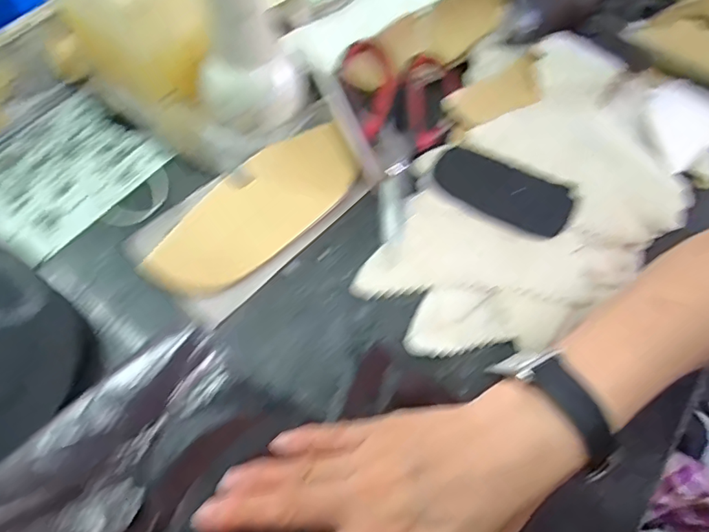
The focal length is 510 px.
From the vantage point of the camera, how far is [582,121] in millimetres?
404

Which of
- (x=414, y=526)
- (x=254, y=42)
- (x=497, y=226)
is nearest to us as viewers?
(x=414, y=526)

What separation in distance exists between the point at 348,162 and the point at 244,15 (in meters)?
0.113

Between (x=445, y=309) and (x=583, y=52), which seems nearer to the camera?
(x=445, y=309)

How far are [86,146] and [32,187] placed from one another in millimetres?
55

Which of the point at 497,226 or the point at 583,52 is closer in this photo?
the point at 497,226

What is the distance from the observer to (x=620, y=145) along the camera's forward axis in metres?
0.395

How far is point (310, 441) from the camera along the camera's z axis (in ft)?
0.909

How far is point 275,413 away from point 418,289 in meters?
0.124

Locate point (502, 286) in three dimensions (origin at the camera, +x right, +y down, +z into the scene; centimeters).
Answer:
(10.1, 1.4, 34.5)

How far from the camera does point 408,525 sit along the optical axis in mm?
228

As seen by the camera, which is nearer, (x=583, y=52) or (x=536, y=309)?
(x=536, y=309)

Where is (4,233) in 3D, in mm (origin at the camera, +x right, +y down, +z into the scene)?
(-259, -24, 376)

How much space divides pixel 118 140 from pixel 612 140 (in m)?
0.408

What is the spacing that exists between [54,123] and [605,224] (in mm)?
459

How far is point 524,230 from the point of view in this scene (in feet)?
1.188

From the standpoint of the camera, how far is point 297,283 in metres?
0.351

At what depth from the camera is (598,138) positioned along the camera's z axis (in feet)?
1.306

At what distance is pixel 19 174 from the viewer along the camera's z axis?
16.43 inches

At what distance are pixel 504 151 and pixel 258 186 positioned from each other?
19.4cm

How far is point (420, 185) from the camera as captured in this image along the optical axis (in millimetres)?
388

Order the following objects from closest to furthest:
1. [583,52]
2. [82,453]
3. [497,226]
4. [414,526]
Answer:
[414,526] < [82,453] < [497,226] < [583,52]

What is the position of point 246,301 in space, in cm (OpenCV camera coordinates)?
(-7.3, 2.4, 34.2)
